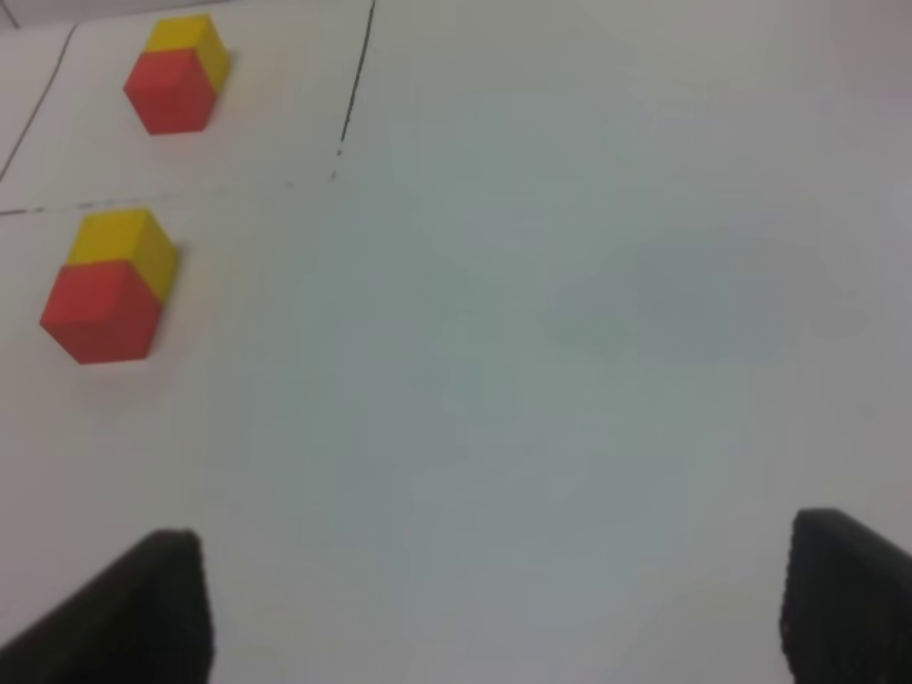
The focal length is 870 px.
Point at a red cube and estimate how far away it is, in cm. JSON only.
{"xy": [103, 312], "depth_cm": 44.8}
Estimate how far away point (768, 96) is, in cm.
53.2
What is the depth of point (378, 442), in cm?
41.9
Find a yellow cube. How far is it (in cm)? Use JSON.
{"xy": [131, 235], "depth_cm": 47.8}
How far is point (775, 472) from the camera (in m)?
0.377
